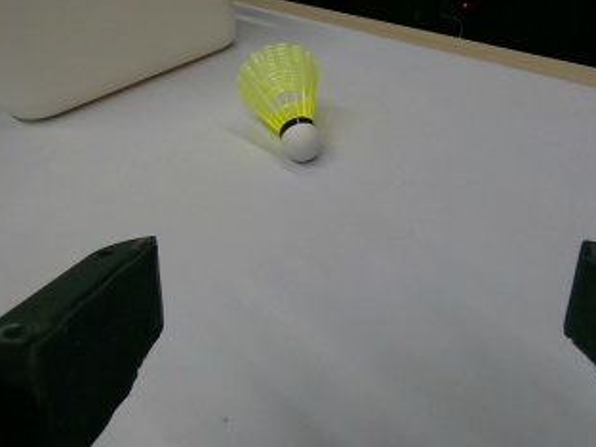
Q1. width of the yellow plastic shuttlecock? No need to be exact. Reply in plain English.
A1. Close to 5 cm.

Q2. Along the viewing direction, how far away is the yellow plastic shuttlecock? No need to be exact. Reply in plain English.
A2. It's about 29 cm away.

